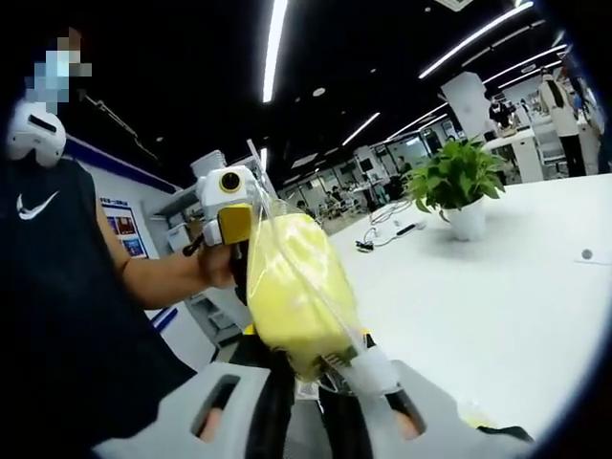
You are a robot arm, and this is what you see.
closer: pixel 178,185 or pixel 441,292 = Pixel 441,292
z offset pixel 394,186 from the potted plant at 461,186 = 439.5 centimetres
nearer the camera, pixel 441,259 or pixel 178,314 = Pixel 441,259
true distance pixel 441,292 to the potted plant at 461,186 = 30.3 centimetres
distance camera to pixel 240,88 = 212.6 centimetres
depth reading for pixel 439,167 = 48.1 centimetres
